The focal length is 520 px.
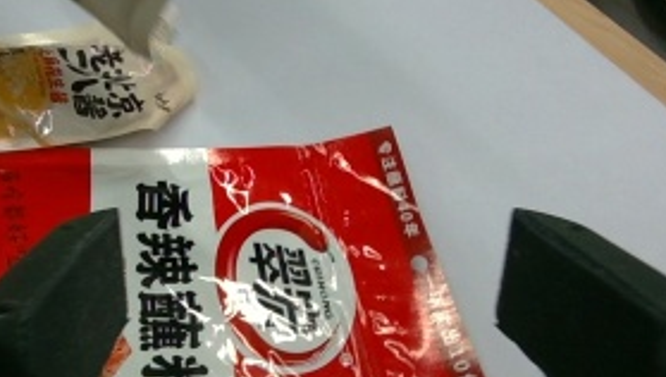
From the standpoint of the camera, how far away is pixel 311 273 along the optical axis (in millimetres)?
240

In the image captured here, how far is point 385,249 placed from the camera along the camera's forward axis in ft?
0.835

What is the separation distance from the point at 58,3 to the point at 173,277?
19.4 centimetres

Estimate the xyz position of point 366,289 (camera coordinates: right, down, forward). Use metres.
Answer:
(0.015, 0.047, 0.241)

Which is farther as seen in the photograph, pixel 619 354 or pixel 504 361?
pixel 504 361

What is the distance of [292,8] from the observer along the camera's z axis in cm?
35.1

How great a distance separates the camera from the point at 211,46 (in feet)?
1.022

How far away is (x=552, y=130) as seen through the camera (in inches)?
13.96

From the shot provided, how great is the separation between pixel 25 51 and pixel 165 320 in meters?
0.162

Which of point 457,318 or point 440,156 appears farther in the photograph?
point 440,156

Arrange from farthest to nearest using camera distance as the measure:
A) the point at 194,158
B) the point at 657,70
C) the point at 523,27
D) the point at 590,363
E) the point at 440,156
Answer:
the point at 657,70 > the point at 523,27 > the point at 440,156 > the point at 194,158 > the point at 590,363

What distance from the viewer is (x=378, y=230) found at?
0.852 feet

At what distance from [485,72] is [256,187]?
19.3 centimetres

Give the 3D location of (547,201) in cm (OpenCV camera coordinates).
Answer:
(12.3, 0.8, 31.8)

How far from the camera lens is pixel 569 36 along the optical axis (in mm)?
418

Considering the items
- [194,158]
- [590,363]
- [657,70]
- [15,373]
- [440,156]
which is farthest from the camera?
[657,70]

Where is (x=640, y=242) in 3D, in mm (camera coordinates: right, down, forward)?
(176, 31, 320)

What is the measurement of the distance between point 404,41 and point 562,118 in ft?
0.377

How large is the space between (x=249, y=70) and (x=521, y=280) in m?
0.244

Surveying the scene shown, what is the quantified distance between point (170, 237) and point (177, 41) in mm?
135

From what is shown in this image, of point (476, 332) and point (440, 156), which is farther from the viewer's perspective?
point (440, 156)

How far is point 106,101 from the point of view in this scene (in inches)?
9.94

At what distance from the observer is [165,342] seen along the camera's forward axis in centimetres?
20.2
